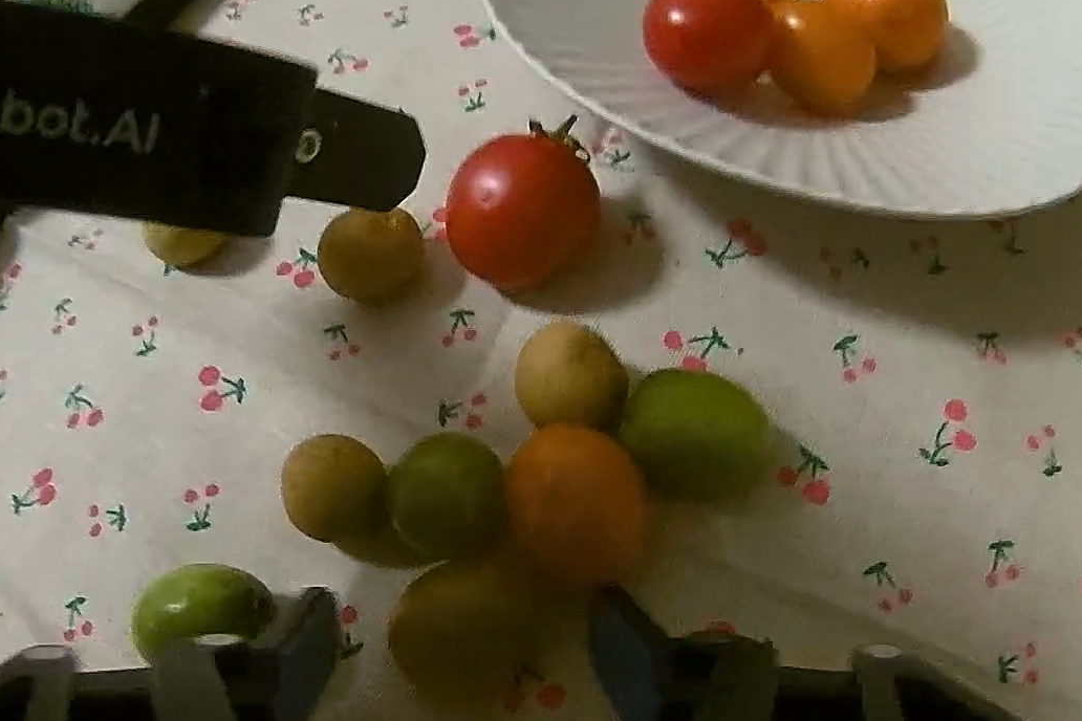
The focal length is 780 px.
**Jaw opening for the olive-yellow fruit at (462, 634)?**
Around 3.1 centimetres.

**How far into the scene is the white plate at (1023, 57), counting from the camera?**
Around 18.2 centimetres.

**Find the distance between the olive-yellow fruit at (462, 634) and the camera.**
Around 15.2 centimetres.

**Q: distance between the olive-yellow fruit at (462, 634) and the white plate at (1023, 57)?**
Around 24.4 centimetres.

